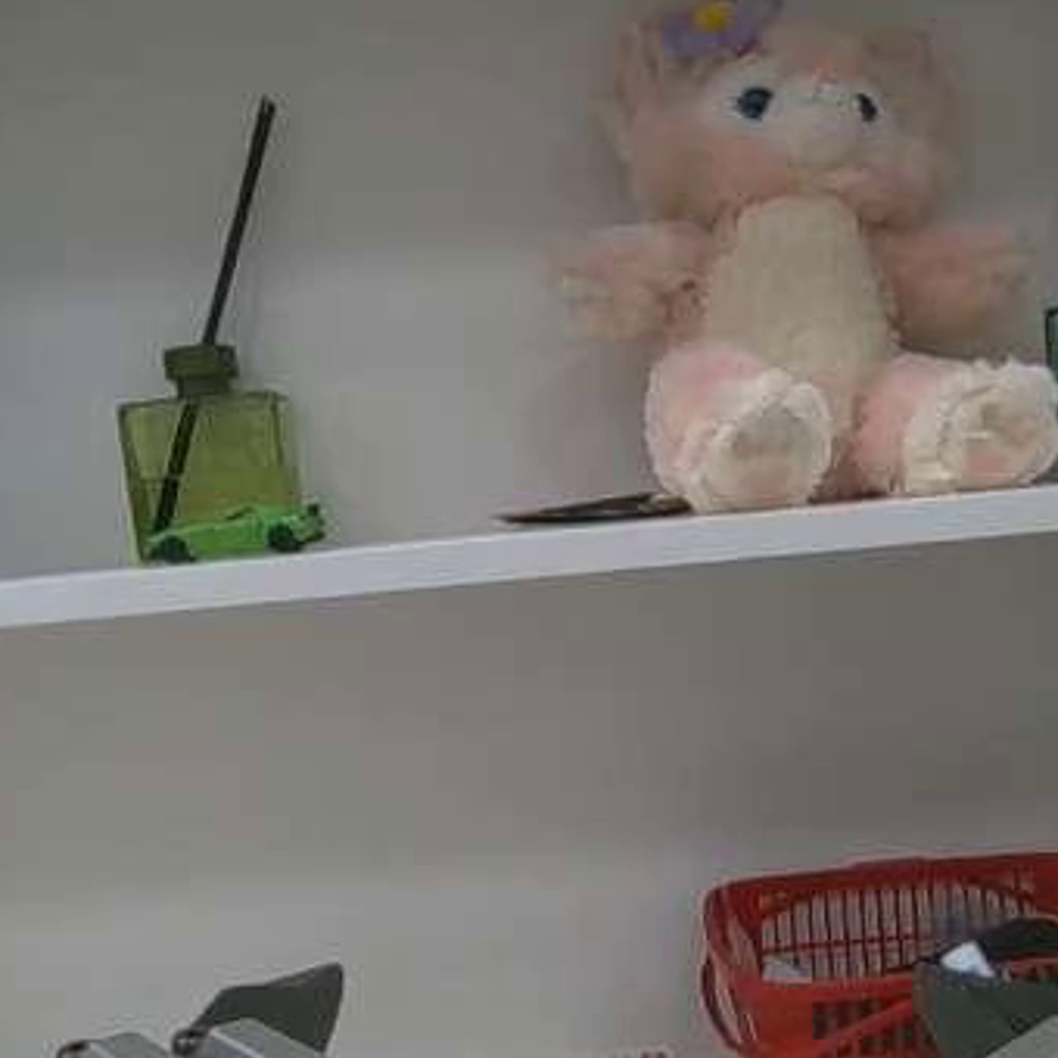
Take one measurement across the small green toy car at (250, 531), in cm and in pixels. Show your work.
Real size ≈ 8.1 cm
Edges: (146, 541), (326, 525)
Size in pixels = √((326 - 146)² + (541 - 525)²) = 181 px
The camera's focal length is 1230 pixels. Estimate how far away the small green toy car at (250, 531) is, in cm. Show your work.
Depth = focal length × real size / size in pixels = 1230 × 8.1 / 181 = 55.0 cm
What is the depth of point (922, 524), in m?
0.496
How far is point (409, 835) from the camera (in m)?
0.758
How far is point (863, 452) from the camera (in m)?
0.587
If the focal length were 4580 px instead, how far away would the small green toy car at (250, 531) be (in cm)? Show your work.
Depth = focal length × real size / size in pixels = 4580 × 8.1 / 181 = 205.0 cm
